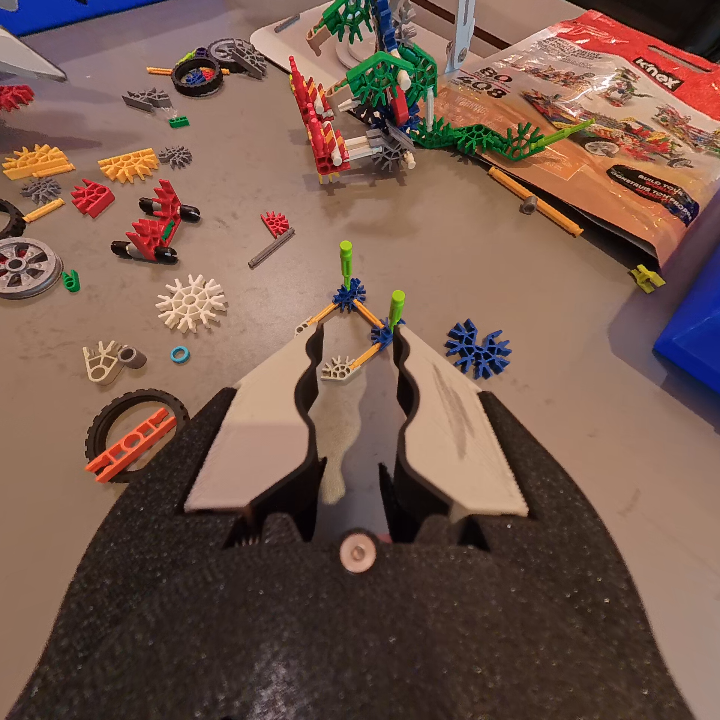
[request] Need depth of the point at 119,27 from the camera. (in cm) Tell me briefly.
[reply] Somewhere near 30.0 centimetres.
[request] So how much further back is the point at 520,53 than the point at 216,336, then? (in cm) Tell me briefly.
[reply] It's 14.3 centimetres farther away.
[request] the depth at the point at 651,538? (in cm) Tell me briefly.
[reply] I'd say 14.7 centimetres.
